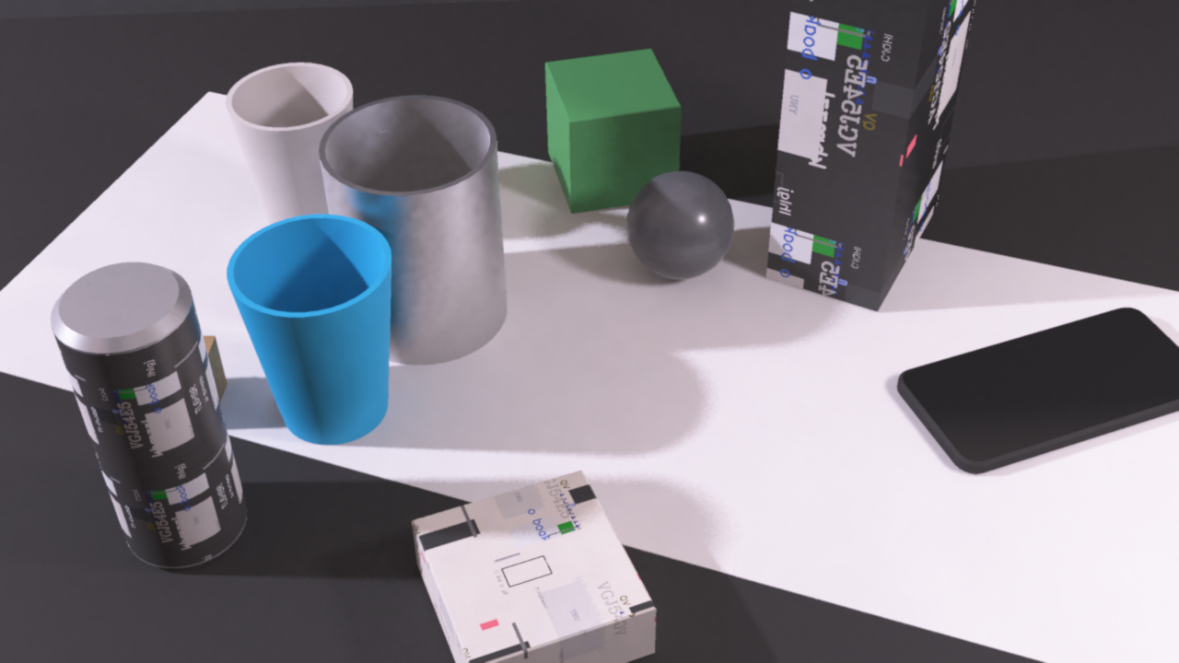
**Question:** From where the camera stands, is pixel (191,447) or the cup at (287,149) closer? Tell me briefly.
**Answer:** Looks like pixel (191,447).

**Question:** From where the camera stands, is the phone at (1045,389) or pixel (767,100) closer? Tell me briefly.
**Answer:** Looks like the phone at (1045,389).

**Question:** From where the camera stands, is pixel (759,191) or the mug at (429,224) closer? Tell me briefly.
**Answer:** Looks like the mug at (429,224).

